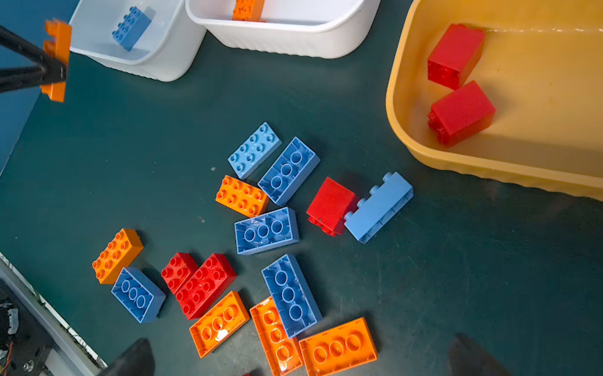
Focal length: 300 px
how far the green table at (509, 306) from pixel (24, 115)
0.840 m.
Who is nearer to the camera, pixel (534, 42) or the yellow tub at (556, 177)?
The yellow tub at (556, 177).
Guess how far the green table at (509, 306) is from the lens.
0.240 m.
What's the extra depth of pixel (185, 34) beyond pixel (144, 370)?
0.308 m.
which is deeper pixel (166, 74) or the loose legos at (267, 233)
Pixel (166, 74).
How far away does pixel (24, 115) sit from the point where this was shot?
0.587 m.
